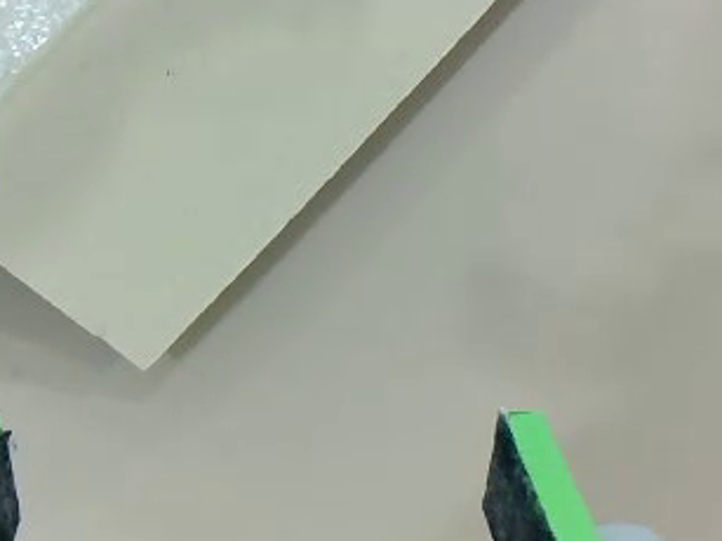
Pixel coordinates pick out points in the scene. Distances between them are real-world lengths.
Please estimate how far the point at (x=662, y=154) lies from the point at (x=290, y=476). 24.2cm
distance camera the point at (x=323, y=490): 39.5cm
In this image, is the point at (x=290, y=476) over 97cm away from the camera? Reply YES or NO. NO
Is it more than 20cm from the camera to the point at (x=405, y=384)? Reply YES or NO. YES
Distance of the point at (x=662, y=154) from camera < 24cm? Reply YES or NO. NO
